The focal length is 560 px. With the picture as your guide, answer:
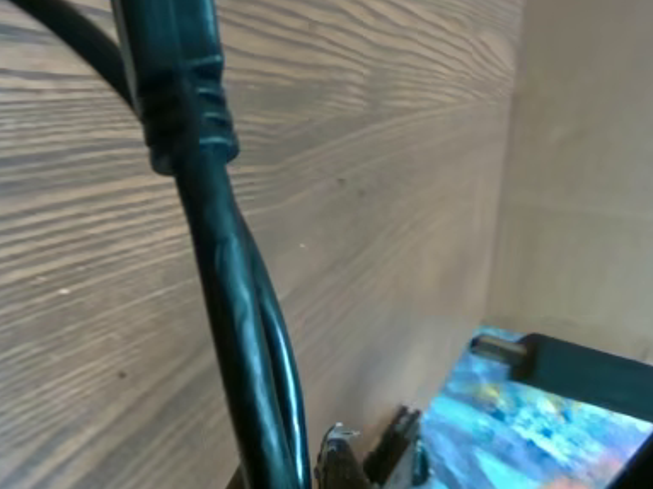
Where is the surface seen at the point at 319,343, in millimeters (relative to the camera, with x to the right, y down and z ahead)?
(-5, 64, 355)

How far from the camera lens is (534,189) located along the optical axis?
85.1 centimetres

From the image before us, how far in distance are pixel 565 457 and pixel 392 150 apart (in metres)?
0.775

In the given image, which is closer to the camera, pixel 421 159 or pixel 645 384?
pixel 645 384

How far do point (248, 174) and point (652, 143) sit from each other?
70.7cm

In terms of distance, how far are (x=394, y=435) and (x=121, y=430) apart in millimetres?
360

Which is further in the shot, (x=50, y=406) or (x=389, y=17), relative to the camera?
(x=389, y=17)

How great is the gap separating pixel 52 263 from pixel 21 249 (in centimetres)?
1.1

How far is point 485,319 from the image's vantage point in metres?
0.932

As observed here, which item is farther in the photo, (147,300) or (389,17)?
(389,17)

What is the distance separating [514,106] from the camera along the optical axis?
0.835 meters

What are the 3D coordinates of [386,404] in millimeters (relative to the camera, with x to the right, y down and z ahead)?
(55, 148, 509)

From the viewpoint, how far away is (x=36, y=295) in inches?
6.49

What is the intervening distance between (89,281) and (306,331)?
170mm

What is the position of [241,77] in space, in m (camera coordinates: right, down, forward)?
(-0.037, -0.071, 0.239)

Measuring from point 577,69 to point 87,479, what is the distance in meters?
0.807

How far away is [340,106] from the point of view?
0.328 m

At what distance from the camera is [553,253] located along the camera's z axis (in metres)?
0.860

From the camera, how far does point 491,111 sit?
2.302 ft

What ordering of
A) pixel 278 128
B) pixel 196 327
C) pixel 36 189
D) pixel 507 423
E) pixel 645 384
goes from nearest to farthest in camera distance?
pixel 645 384 → pixel 36 189 → pixel 196 327 → pixel 278 128 → pixel 507 423

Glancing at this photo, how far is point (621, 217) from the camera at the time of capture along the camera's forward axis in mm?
804

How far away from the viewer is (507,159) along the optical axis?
85.7cm

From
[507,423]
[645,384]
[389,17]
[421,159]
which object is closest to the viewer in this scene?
[645,384]
